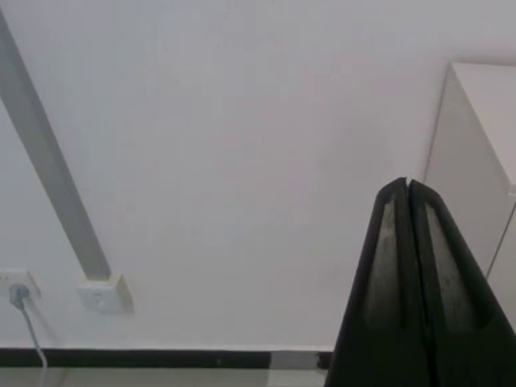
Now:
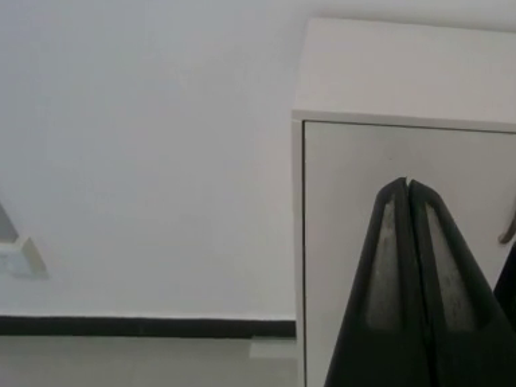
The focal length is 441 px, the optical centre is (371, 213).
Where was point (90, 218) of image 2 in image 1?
[187, 256]
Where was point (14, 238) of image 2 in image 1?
[107, 276]
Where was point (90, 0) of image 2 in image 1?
[225, 47]
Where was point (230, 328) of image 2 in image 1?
[309, 359]
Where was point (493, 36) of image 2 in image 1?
out of view
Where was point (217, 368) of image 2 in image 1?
out of view
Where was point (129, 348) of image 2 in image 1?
[208, 380]
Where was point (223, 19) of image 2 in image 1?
[357, 63]
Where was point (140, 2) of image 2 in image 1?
[275, 47]
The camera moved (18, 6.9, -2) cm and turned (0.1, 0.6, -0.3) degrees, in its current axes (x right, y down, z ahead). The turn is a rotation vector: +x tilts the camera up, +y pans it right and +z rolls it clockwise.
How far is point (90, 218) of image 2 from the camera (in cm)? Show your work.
Same point in image 1: (187, 256)
Lens distortion: small
With the camera's turn undone = (187, 256) rotated by (-0.1, -0.6, 0.3) degrees = (181, 256)
Shift in x = 181 - 90 = 91 px
Pixels from centre = 181 - 371 = -190 px
Depth = (focal length * move right - pixels from centre * move ahead) / shift = (441 * 18 - (-190) * (-2)) / 91 = (7938 - 380) / 91 = 7558 / 91 = 83.1 cm
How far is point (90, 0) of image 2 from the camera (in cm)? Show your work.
Same point in image 1: (225, 47)
Lens distortion: small
With the camera's turn undone = (225, 47) rotated by (-0.1, -0.6, 0.3) degrees = (221, 47)
Shift in x = 221 - 90 = 131 px
Pixels from centre = 221 - 371 = -150 px
Depth = (focal length * move right - pixels from centre * move ahead) / shift = (441 * 18 - (-150) * (-2)) / 131 = (7938 - 300) / 131 = 7638 / 131 = 58.3 cm
